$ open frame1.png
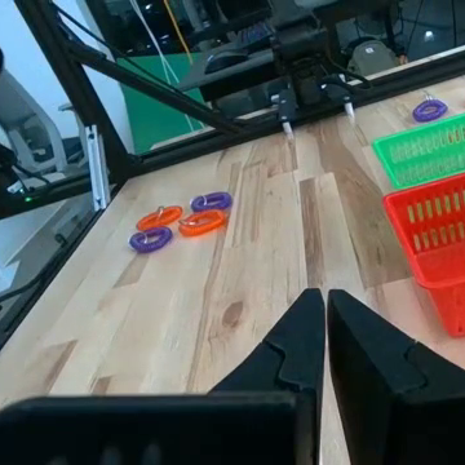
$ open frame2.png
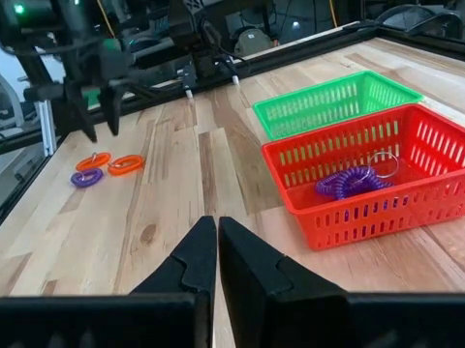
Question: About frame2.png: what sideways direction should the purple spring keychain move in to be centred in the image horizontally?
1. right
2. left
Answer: 2

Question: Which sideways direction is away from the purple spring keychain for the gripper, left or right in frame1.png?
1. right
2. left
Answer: 1

